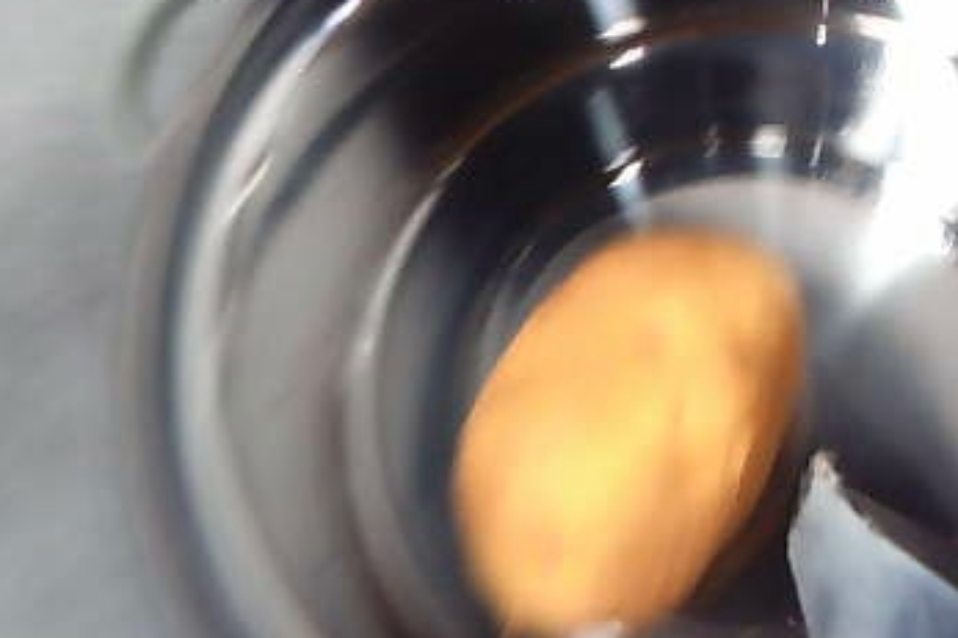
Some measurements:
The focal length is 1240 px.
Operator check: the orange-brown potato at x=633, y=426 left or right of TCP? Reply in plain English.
Should be right.
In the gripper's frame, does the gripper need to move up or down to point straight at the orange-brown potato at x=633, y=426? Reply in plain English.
It's down.
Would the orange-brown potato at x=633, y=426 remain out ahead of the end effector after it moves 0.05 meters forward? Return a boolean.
true
